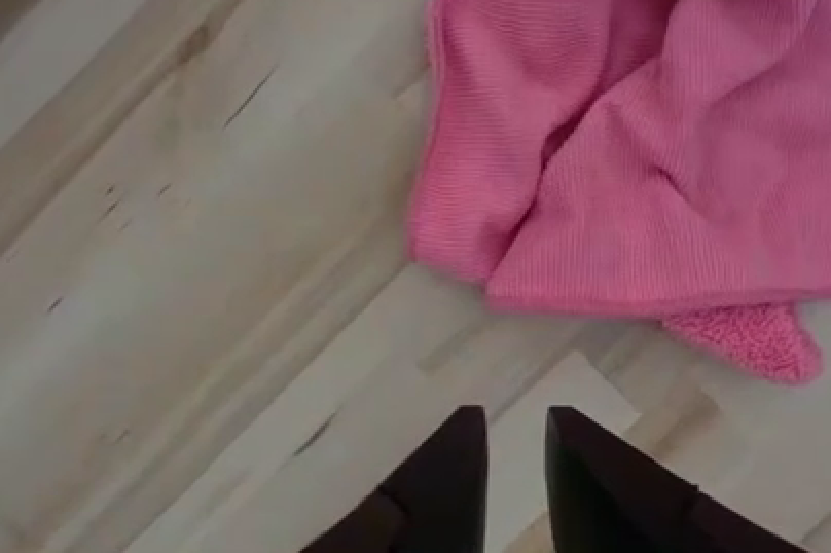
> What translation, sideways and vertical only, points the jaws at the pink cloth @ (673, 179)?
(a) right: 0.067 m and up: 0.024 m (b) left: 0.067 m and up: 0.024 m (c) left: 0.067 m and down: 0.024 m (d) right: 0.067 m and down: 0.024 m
a
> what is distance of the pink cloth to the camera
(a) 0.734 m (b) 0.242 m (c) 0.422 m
b
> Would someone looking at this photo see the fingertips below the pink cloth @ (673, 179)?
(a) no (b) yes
b
